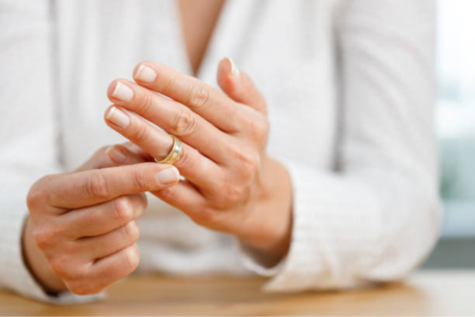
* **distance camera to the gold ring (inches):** 22.5
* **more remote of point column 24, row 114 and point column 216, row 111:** point column 24, row 114
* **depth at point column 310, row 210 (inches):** 29.0
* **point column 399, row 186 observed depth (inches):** 33.2
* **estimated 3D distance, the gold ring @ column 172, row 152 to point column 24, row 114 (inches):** 13.1
